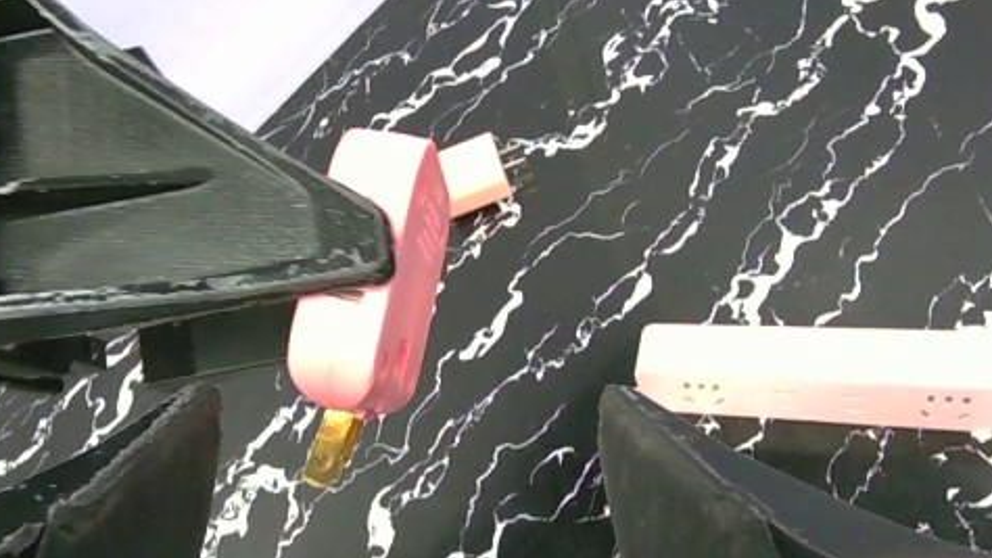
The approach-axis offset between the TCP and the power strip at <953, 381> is 105 mm.
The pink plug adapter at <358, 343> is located 15 mm from the end effector's fingertips.
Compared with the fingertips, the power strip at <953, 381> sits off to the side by 220 mm to the right.
